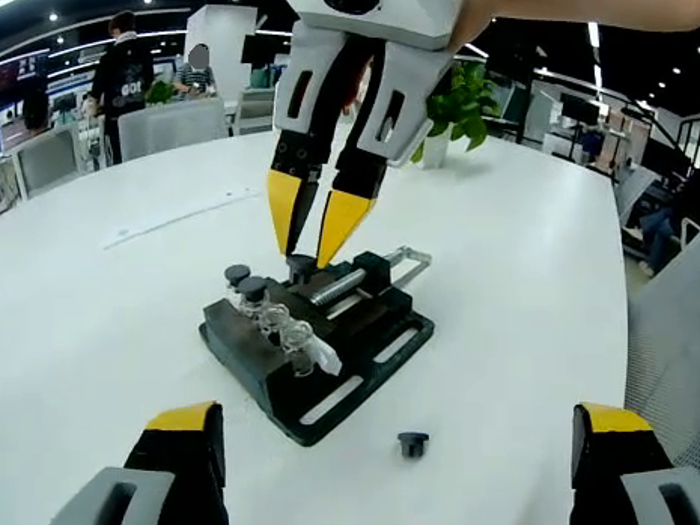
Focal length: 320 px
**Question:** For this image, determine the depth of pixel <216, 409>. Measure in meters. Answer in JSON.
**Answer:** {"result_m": 0.099}

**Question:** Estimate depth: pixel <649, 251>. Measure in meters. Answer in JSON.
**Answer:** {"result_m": 1.851}

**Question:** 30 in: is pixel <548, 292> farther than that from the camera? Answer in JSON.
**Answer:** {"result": false}

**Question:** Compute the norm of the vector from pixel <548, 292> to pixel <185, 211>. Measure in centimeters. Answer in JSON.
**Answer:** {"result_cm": 54.3}

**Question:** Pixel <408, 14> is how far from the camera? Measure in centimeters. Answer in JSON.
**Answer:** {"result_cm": 9.9}

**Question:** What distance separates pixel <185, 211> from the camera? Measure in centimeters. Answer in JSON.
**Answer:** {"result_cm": 47.1}

